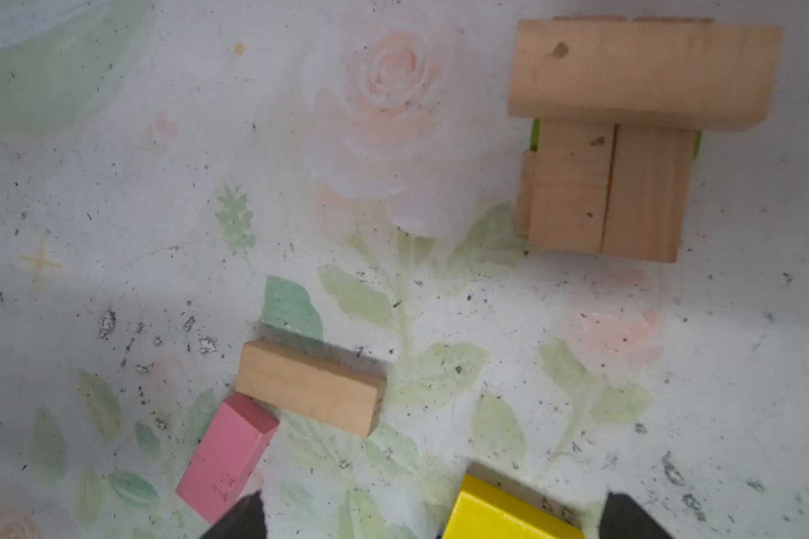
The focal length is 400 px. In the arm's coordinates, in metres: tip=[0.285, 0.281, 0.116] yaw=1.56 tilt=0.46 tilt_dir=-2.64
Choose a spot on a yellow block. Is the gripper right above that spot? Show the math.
Yellow block: at (502, 535)
Going straight down, the gripper lands at: (481, 380)
Error right in the picture ≈ 0.012 m
Error up in the picture ≈ -0.062 m
Picture right, in the arm's axes = (cos(yaw), sin(yaw)) = (cos(1.56), sin(1.56)) = (0.011, 1.000)
Picture up, in the arm's axes = (-sin(yaw), cos(yaw)) = (-1.000, 0.011)
Move = error right × picture right + error up × picture up = 0.012 × (0.011, 1.000) + (-0.062) × (-1.000, 0.011) = (0.062, 0.011) m
Target = tip + move = (0.285, 0.281) + (0.062, 0.011) = (0.347, 0.292) m
Distance to move = √(0.062² + 0.011²) = 0.063 m
Lined up (within 0.02 m)? 0.063 ≥ 0.02, so no
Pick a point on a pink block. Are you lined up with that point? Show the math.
Pink block: at (239, 433)
Going straight down, the gripper lands at: (481, 380)
Error right in the picture ≈ -0.123 m
Error up in the picture ≈ -0.028 m
Picture right, in the arm's axes = (cos(yaw), sin(yaw)) = (cos(1.56), sin(1.56)) = (0.011, 1.000)
Picture up, in the arm's axes = (-sin(yaw), cos(yaw)) = (-1.000, 0.011)
Move = error right × picture right + error up × picture up = -0.123 × (0.011, 1.000) + (-0.028) × (-1.000, 0.011) = (0.027, -0.123) m
Target = tip + move = (0.285, 0.281) + (0.027, -0.123) = (0.312, 0.158) m
Distance to move = √(0.027² + (-0.123)²) = 0.126 m
Lined up (within 0.02 m)? 0.126 ≥ 0.02, so no
